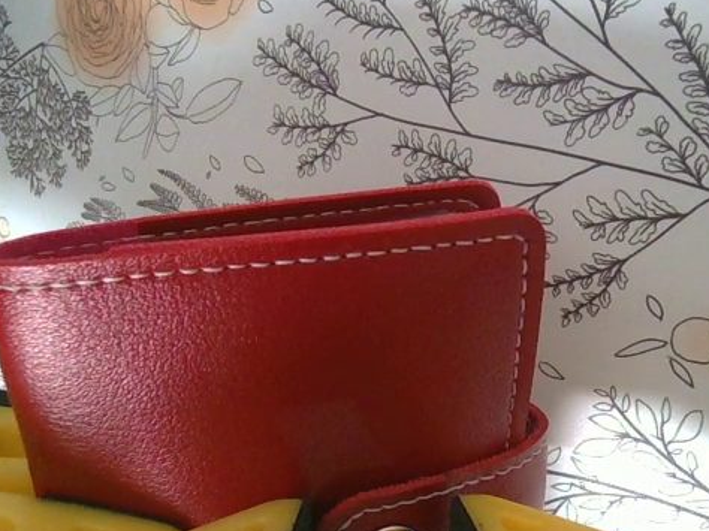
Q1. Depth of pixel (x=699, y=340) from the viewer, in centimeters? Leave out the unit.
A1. 10.3

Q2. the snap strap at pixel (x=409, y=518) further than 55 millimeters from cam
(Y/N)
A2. Y

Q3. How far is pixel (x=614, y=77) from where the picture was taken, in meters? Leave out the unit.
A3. 0.105

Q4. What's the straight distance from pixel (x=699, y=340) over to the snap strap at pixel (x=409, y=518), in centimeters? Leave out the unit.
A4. 6.2

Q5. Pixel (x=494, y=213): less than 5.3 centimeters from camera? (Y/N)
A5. N

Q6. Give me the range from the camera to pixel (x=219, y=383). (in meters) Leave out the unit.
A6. 0.080

